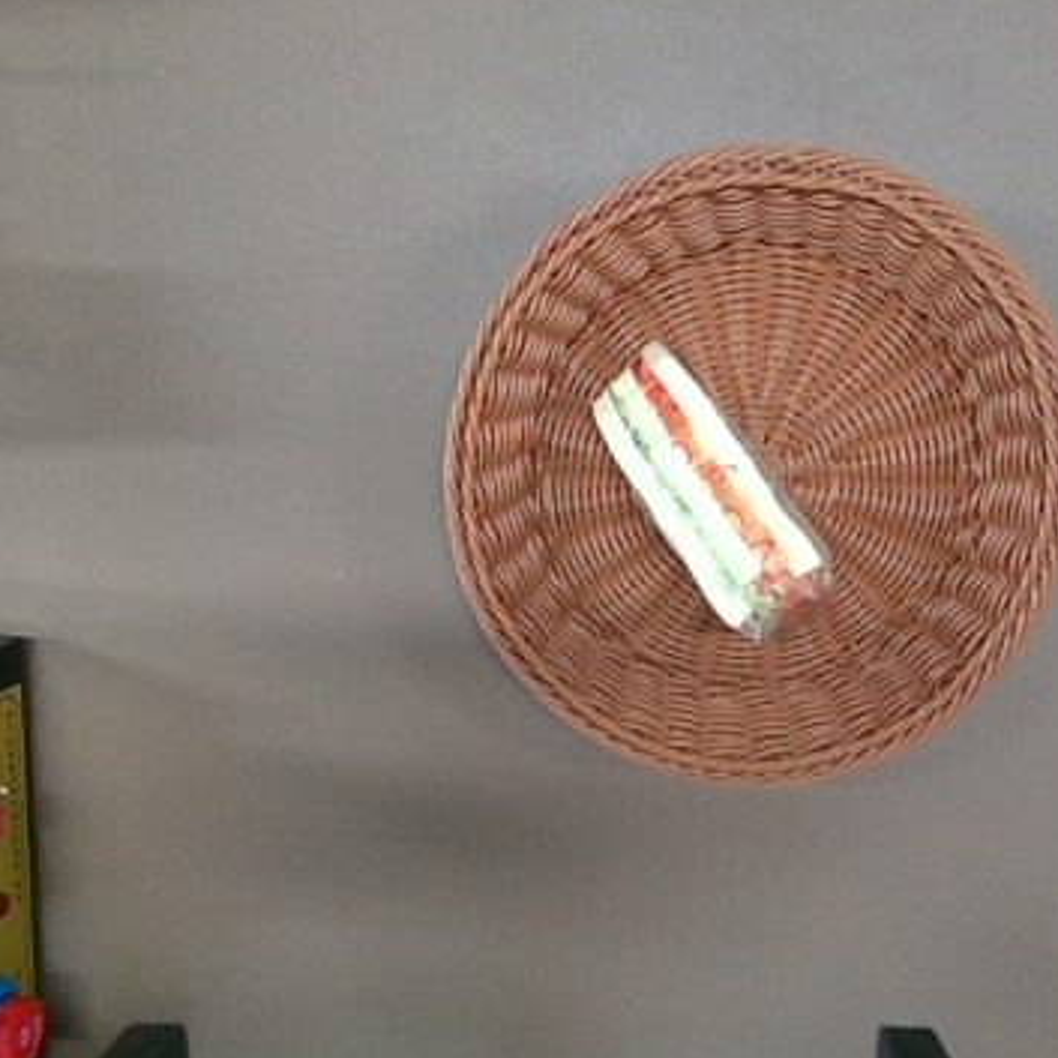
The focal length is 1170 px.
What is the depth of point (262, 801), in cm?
64.9
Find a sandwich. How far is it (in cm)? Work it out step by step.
Pixel: (705, 487)
Endpoints: (657, 526), (751, 456)
Size in the image = √((751 − 657)² + (526 − 456)²) = 117 px
Physical size ≈ 5.0 cm
Depth = focal length × physical size / size in the image = 1170 × 5.0 / 117 = 50.0 cm
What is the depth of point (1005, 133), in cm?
54.7
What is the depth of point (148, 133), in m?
0.563
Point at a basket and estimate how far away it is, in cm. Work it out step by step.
Pixel: (558, 295)
Endpoints: (762, 148), (762, 780)
Size in the image = 780 − 148 = 632 px
Physical size ≈ 29.1 cm
Depth = focal length × physical size / size in the image = 1170 × 29.1 / 632 = 53.9 cm
